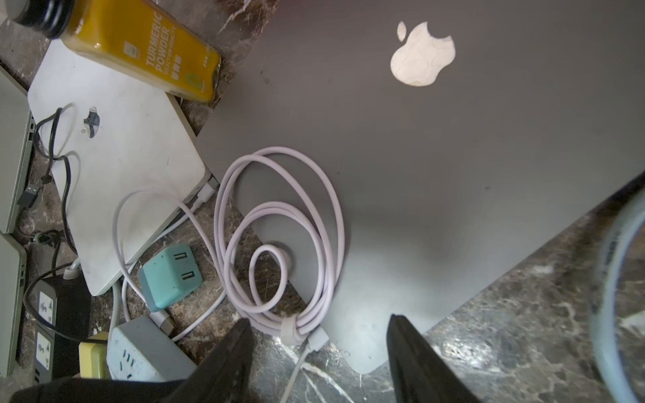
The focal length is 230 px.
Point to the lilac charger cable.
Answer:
(279, 237)

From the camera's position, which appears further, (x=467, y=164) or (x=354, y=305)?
(x=354, y=305)

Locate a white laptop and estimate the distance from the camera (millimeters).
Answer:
(119, 167), 236 millimeters

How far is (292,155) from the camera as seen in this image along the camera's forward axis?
0.158 meters

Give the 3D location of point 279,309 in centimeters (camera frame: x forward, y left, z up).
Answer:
(18.2, 3.3, -8.2)

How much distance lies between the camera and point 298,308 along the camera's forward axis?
174 mm

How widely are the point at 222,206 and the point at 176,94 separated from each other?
0.338ft

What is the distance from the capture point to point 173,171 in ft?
0.676

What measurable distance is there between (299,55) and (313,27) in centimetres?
1.8

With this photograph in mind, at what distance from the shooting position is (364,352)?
5.56 inches

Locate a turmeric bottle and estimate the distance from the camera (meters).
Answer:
(140, 52), 0.144 meters

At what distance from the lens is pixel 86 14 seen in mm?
121

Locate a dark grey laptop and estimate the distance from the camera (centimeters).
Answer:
(436, 167), 12.5 centimeters

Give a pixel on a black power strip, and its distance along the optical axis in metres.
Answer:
[52,314], 0.264 metres

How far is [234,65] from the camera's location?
194 millimetres

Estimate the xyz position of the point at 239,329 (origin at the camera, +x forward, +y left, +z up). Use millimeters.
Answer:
(85, 31, -45)

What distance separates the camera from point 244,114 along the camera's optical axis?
17.5 cm

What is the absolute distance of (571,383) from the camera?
11.5cm

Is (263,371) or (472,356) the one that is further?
(263,371)

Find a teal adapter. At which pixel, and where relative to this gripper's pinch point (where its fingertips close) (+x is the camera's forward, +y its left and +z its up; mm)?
(170, 275), offset (97, 128, -9)

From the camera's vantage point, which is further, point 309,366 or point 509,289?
point 309,366

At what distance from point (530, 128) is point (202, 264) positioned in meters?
0.253
